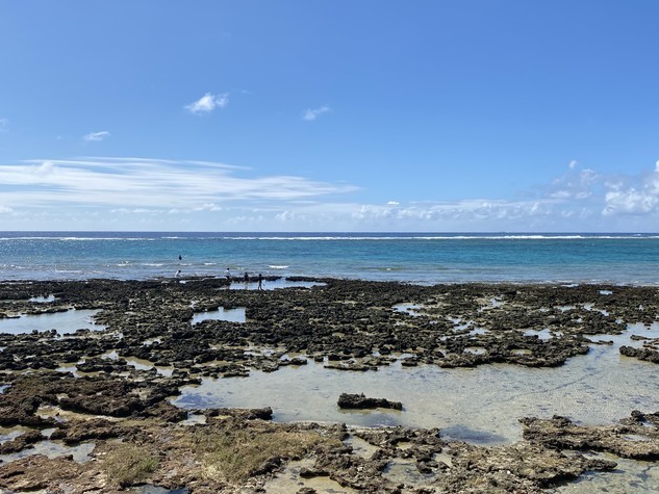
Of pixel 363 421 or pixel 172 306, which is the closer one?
pixel 363 421

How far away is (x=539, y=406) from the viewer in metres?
13.2

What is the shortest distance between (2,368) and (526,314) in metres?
23.2

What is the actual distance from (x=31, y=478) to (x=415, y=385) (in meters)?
9.92

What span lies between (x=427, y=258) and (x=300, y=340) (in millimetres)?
60725

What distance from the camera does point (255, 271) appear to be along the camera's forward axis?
187 ft

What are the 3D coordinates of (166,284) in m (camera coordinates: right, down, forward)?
(-13.34, 3.10, 42.22)

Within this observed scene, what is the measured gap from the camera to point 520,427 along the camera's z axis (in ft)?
38.1

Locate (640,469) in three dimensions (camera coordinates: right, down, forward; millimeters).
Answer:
(5616, 4034, 9438)

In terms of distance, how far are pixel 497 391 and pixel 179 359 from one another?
33.9ft

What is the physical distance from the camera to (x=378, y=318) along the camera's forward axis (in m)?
25.9

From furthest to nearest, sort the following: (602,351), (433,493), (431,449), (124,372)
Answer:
(602,351), (124,372), (431,449), (433,493)

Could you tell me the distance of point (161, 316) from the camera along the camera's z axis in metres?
26.6

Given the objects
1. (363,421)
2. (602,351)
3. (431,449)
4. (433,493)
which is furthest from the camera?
(602,351)

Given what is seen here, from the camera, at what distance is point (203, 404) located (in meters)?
13.4

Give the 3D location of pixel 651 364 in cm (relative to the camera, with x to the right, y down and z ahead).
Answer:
(1073, 395, 1754)

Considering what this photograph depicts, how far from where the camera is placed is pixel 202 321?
25085 mm

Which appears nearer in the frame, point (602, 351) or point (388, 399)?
point (388, 399)

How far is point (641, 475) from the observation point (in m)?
9.19

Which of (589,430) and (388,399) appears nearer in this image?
(589,430)

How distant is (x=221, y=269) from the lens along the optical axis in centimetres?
5994

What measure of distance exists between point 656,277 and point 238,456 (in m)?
51.8

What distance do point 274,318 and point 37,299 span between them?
18.8m
